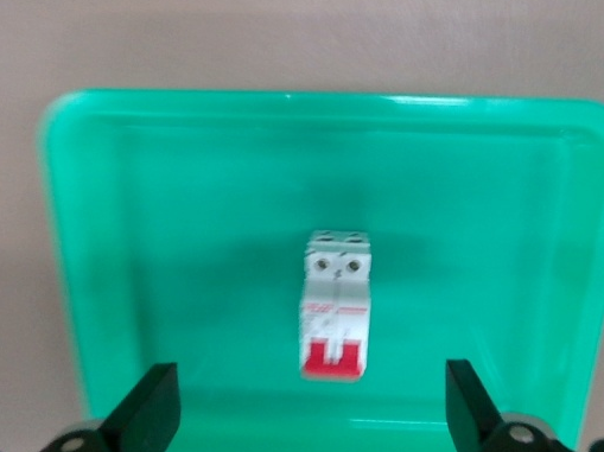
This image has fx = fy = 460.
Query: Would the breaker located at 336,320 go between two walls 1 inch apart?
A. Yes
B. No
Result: B
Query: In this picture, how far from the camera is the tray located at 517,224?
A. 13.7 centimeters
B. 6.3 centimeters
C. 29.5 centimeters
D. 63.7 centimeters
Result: C
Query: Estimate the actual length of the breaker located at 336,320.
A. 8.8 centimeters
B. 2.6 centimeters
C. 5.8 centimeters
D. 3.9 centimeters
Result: A
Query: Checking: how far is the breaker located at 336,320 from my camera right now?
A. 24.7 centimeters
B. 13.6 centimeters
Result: A
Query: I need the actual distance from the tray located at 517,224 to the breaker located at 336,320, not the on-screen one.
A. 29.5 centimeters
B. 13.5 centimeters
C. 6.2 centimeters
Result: B
